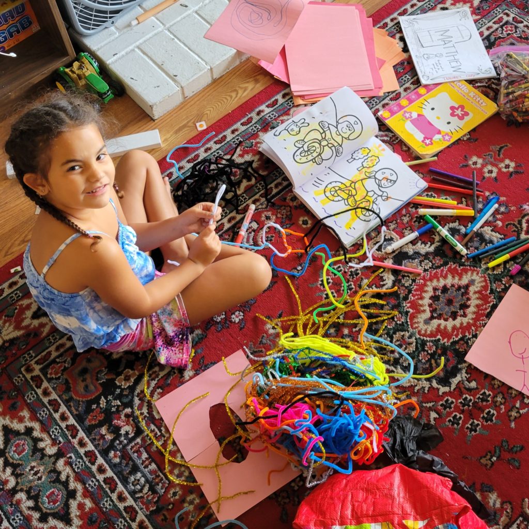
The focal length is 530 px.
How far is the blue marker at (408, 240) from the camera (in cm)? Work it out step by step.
Opposite edges: (384, 252), (432, 225)
Actual size parallel to the image plane: about 13.0 cm
Size in the image = sqrt((432 - 384)^2 + (252 - 225)^2) = 55 px
Depth = focal length * actual size / size in the image = 530 * 13.0 / 55 = 125.3 cm
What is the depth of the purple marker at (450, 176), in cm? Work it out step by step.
Opposite edges: (428, 170), (476, 180)
Actual size parallel to the image plane: about 12.2 cm
Size in the image = sqrt((476 - 428)^2 + (180 - 170)^2) = 49 px
Depth = focal length * actual size / size in the image = 530 * 12.2 / 49 = 132.0 cm
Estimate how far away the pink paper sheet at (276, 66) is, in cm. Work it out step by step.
Opposite edges: (284, 46), (284, 82)
Actual size parallel to the image plane: about 10.2 cm
Size in the image = 82 - 46 = 36 px
Depth = focal length * actual size / size in the image = 530 * 10.2 / 36 = 150.2 cm
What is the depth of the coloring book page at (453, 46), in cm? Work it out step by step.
Opposite edges: (399, 17), (496, 75)
Actual size parallel to the image plane: about 32.8 cm
Size in the image = sqrt((496 - 399)^2 + (75 - 17)^2) = 113 px
Depth = focal length * actual size / size in the image = 530 * 32.8 / 113 = 153.8 cm
